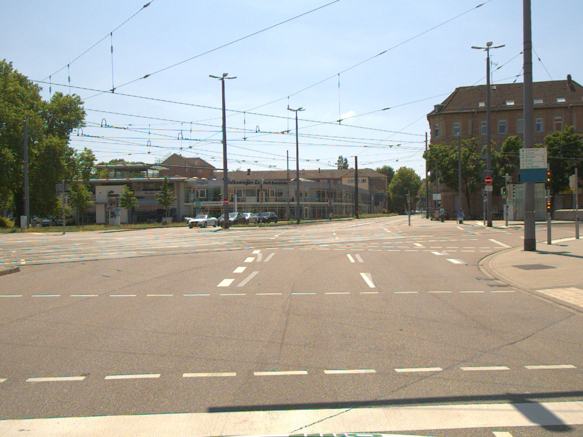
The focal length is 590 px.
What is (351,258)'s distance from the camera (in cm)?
1970

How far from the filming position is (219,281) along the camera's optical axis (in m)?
13.7

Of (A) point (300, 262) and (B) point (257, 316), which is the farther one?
(A) point (300, 262)

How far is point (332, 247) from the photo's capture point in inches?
968

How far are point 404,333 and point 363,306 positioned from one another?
2.38m

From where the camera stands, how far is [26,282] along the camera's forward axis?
13431 mm

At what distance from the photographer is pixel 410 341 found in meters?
7.12

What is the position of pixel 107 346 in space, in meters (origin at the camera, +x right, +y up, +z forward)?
(-2.17, -1.45, 7.02)

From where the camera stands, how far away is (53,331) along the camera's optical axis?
7.78 meters

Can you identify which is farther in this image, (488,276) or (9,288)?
(488,276)

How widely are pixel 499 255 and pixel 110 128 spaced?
18149mm

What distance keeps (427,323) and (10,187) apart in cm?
7634

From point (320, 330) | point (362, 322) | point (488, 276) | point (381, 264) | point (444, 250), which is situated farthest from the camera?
point (444, 250)

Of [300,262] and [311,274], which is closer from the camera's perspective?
[311,274]

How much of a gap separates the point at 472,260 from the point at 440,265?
224cm

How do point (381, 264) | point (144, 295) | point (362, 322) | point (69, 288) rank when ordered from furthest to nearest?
1. point (381, 264)
2. point (69, 288)
3. point (144, 295)
4. point (362, 322)

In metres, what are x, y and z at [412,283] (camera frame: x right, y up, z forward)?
(2.74, -1.41, 13.27)

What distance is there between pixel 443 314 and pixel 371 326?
4.90 ft

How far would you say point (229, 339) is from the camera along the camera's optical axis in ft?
24.0

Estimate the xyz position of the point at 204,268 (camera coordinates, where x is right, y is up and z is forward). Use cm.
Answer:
(-247, -136, 1670)

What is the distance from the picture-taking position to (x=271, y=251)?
2216 centimetres

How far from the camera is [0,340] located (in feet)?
23.7

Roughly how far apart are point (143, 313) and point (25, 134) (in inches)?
2096
